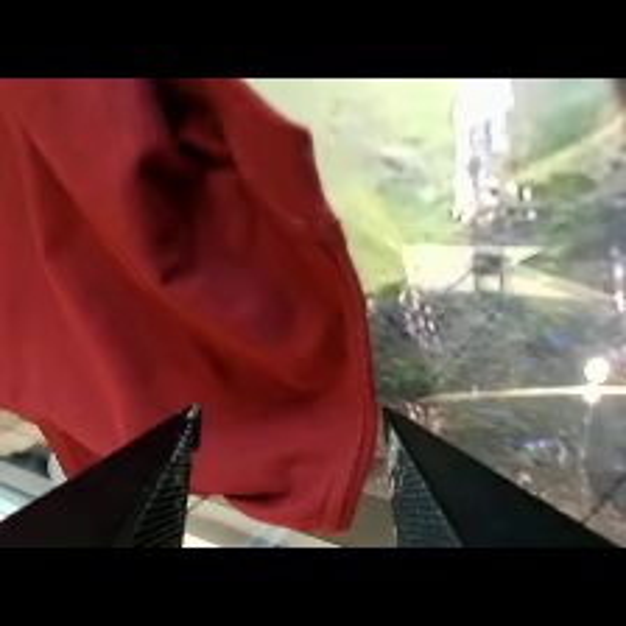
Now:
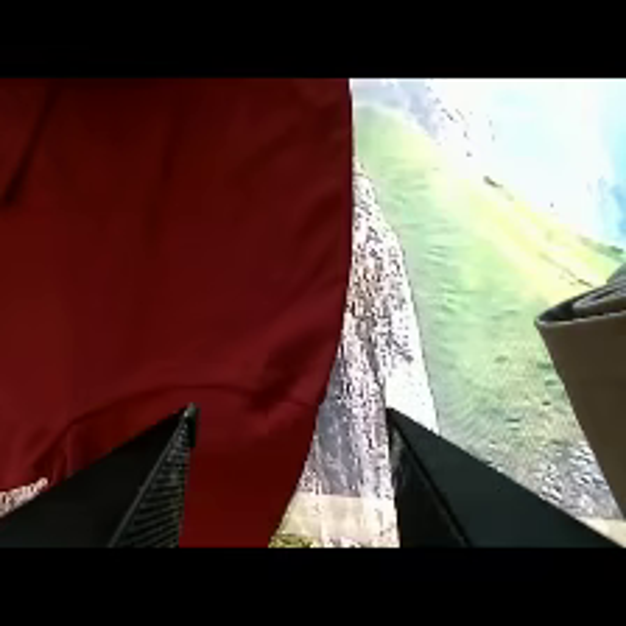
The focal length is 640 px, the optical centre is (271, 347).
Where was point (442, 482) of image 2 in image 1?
on the gripper
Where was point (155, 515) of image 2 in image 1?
on the gripper
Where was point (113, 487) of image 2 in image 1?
on the gripper
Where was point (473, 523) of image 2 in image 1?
on the gripper
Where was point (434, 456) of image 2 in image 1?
on the gripper
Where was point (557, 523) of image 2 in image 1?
on the gripper
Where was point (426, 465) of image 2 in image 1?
on the gripper
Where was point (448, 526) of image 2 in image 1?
on the gripper
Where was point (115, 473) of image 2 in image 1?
on the gripper
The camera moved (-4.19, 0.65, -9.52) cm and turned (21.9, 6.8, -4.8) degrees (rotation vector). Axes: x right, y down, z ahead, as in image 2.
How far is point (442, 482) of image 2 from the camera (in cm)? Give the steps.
Same point in image 1: it moves with the camera, so can't triangulate
Depth by eye ≈ 12.4 cm
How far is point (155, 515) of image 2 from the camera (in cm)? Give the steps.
Same point in image 1: it moves with the camera, so can't triangulate
Depth by eye ≈ 13.2 cm
